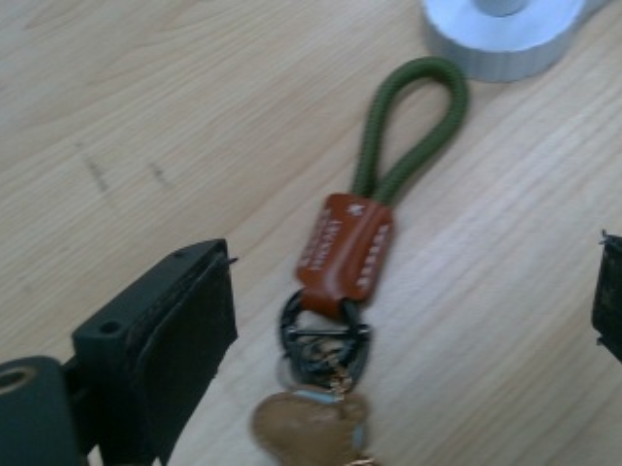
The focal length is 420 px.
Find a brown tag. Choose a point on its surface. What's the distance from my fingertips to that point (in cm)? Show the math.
Where the fingertips would meet: at (405, 261), depth ≈ 11.4 cm
Brown tag: at (343, 259), depth ≈ 13.1 cm
Ahead = object depth - fingertip depth = 13.1 - 11.4 = 1.7 cm
Right of the fingertips ≈ -1.8 cm
Down from the fingertips ≈ 0.1 cm
Straight-line distance = √(ahead² + right² + down²) = √(1.7² + (-1.8)² + 0.1²) = 2.5 cm
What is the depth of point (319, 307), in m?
0.131
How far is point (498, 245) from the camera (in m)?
0.138
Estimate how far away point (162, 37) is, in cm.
18.8
